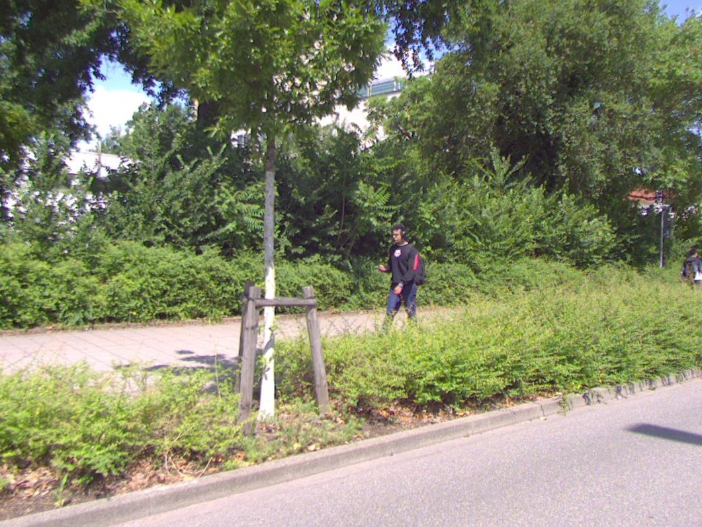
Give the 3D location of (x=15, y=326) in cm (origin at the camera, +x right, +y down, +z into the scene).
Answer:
(-486, 87, 934)

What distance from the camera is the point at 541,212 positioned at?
1985 cm

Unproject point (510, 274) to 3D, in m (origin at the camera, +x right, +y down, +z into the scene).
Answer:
(4.12, 0.27, 17.18)

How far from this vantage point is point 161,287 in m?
10.7

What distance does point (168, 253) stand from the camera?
36.1ft

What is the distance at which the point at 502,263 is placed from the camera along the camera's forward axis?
17.2 m

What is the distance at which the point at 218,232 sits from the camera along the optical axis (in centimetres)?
1192

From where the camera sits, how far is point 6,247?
921cm

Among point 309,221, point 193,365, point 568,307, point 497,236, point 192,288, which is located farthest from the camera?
point 497,236

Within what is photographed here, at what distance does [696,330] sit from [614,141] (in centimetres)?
1621

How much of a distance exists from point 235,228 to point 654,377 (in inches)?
281

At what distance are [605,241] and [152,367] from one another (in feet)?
59.2

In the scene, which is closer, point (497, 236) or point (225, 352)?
point (225, 352)

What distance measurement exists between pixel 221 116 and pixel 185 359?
3.40 m

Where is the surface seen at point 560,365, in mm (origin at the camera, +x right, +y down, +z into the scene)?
(2205, 1027, 7029)

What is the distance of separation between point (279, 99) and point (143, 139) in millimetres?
7590

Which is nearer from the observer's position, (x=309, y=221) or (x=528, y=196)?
(x=309, y=221)

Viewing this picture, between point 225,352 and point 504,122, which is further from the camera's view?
point 504,122

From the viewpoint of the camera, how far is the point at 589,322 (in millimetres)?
7440

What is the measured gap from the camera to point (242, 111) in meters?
5.16

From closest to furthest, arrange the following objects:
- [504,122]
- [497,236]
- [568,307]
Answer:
[568,307], [497,236], [504,122]

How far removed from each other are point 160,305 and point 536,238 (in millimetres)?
12782

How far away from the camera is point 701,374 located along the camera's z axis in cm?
888
